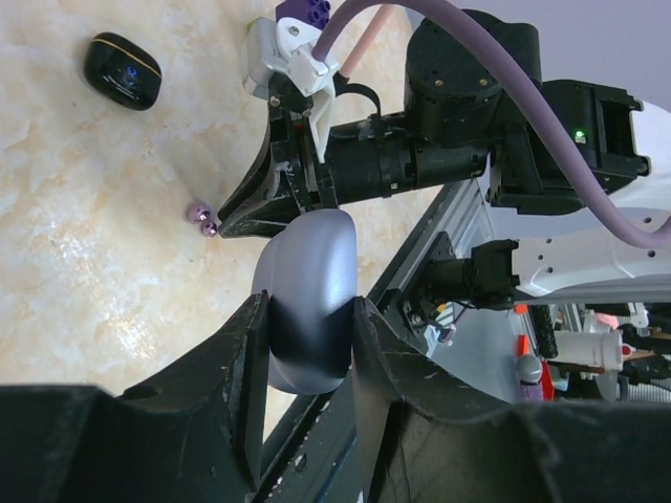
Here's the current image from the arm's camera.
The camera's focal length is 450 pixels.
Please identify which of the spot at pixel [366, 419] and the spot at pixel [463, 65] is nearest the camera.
the spot at pixel [366, 419]
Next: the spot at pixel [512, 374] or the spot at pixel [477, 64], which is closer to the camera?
the spot at pixel [477, 64]
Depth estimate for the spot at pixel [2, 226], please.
25.5 cm
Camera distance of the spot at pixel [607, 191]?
29.7 cm
